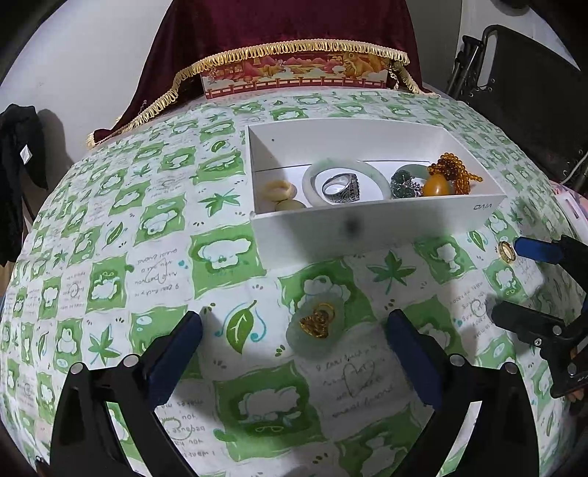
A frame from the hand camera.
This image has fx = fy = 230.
- Under 22 cm from the camera, the pendant at x=317, y=327? Yes or no?
- Yes.
- Between the spot at x=238, y=158 and the spot at x=311, y=286, which is at greater depth? Reply in plain English.
- The spot at x=238, y=158, by depth.
- distance camera the spot at x=432, y=262
Reply in plain English.
- 13.0 cm.
- Who's closer to the camera, the spot at x=232, y=133 or the spot at x=239, y=356? Reply in plain English.
- Closer: the spot at x=239, y=356
- What's the camera depth reading for the spot at x=399, y=280? Reply in plain English.
- It's 12.4 cm away.
- How far from the camera would you say the spot at x=413, y=337 is? Reply in plain English.
- Approximately 8.2 cm.
